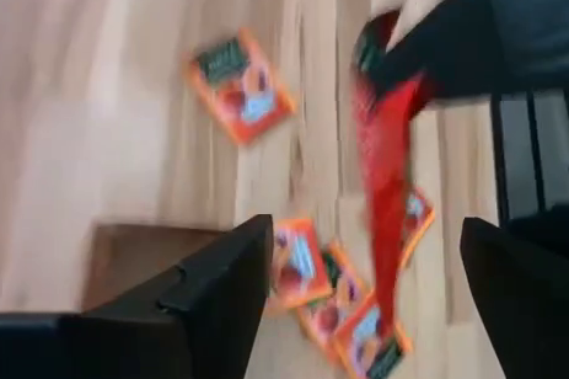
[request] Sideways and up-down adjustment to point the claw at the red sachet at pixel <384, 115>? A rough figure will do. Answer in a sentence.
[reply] You point straight at the red sachet at pixel <384, 115> after moving 0 cm right and 3 cm up.
